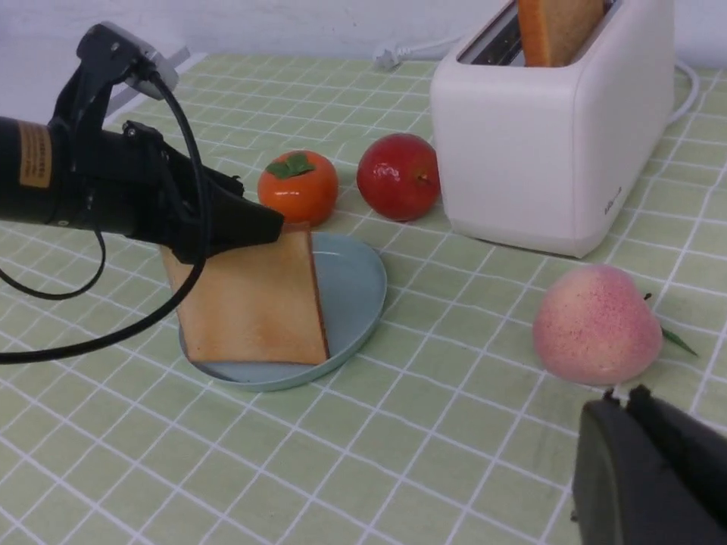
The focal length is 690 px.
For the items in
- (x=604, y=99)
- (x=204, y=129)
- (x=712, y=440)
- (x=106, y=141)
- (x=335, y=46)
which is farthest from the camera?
(x=335, y=46)

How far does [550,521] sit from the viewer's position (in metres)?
0.408

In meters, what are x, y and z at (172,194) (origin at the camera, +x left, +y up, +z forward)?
(0.117, 0.048, 0.421)

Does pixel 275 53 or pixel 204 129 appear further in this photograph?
pixel 275 53

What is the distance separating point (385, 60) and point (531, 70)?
0.479 metres

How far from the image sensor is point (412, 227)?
2.158 feet

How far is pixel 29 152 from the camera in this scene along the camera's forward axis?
1.261ft

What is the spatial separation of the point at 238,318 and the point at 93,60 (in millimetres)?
220

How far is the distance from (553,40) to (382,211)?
231 mm

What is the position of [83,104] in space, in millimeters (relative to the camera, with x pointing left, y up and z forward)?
(164, 99, 404)

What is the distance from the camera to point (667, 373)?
46.5cm

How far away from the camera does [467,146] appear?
0.528m

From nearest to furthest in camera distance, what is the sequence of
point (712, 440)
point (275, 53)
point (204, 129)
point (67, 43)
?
point (712, 440), point (204, 129), point (275, 53), point (67, 43)

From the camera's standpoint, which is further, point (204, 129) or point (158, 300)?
point (204, 129)

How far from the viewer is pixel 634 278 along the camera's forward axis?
53.8 centimetres

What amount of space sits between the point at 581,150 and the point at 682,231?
14.7cm

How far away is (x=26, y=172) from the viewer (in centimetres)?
38.3

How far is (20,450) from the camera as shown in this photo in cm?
56.0

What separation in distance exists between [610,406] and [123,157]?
0.375 m

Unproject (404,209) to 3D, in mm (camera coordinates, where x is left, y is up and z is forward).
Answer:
(-38, 59, 639)

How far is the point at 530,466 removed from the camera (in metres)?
0.437

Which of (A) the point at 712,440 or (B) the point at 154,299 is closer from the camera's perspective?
(A) the point at 712,440

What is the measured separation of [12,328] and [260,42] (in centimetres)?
64.1
